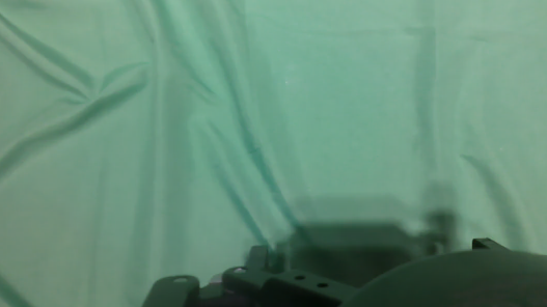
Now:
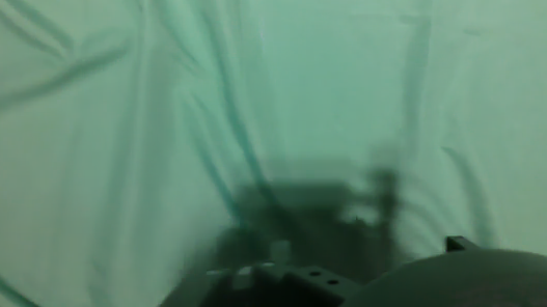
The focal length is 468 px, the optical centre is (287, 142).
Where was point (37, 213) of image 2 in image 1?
[66, 248]
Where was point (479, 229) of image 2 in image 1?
[510, 237]
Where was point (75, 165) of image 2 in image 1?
[99, 199]
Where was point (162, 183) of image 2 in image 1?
[183, 210]
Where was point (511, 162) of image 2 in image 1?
[535, 165]
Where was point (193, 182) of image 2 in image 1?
[214, 207]
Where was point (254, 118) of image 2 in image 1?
[269, 140]
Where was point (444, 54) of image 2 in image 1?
[454, 62]
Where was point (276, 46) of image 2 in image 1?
[285, 68]
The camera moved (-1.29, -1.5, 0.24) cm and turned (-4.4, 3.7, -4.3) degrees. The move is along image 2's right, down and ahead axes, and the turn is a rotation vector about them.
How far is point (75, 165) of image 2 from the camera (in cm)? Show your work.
Same point in image 1: (99, 199)
Lens distortion: small
Without the rotation = (99, 199) rotated by (4.4, -3.7, 4.3) degrees = (62, 148)
Shift in y = 148 − 165 = -17 px
Pixels from centre = 148 − 142 = 6 px
Depth = (focal length × move down − pixels from centre × move ahead) ÷ shift = (468 × (-1.5) − 6 × 0.24) ÷ (-17) = (-702 − 1.44) ÷ (-17) = -703.44 ÷ (-17) = 41.4 cm
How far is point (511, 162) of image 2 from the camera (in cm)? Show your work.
Same point in image 1: (535, 165)
Lens distortion: small
Without the rotation = (535, 165) rotated by (4.4, -3.7, 4.3) degrees = (496, 146)
Shift in y = 146 − 162 = -16 px
Pixels from centre = 146 − 142 = 4 px
Depth = (focal length × move down − pixels from centre × move ahead) ÷ shift = (468 × (-1.5) − 4 × 0.24) ÷ (-16) = (-702 − 0.96) ÷ (-16) = -702.96 ÷ (-16) = 43.9 cm
